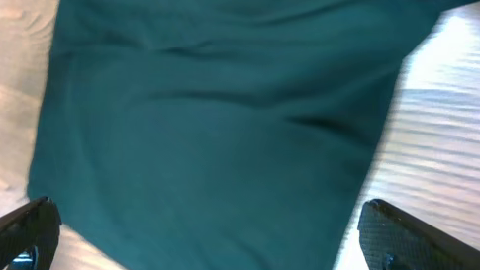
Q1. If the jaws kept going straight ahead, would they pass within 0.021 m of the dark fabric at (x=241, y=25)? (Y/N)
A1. N

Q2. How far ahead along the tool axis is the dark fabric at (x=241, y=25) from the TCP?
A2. 24 cm

